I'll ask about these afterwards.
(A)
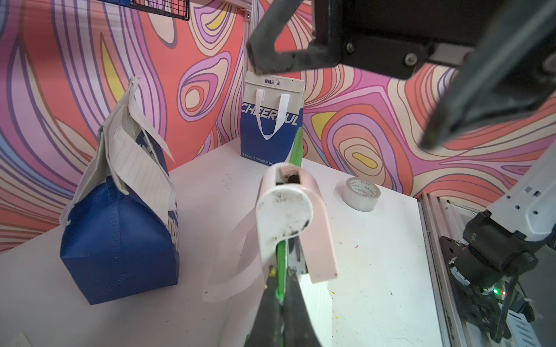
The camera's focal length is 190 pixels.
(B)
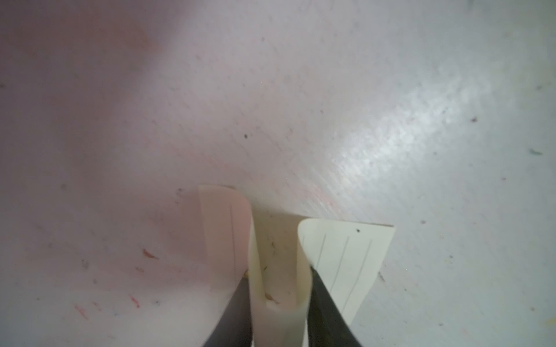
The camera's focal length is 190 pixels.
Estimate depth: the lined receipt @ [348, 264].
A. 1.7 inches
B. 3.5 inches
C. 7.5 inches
B. 3.5 inches
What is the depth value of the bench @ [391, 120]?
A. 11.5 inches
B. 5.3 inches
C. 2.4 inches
C. 2.4 inches
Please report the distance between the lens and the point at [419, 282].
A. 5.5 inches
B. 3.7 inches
B. 3.7 inches
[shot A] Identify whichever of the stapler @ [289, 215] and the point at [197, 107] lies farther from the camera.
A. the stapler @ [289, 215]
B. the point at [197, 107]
B. the point at [197, 107]
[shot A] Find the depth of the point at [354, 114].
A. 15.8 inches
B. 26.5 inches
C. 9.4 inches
B. 26.5 inches
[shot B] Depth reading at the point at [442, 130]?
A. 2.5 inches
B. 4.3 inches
A. 2.5 inches
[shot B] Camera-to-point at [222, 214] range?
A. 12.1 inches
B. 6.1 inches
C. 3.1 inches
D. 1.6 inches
C. 3.1 inches
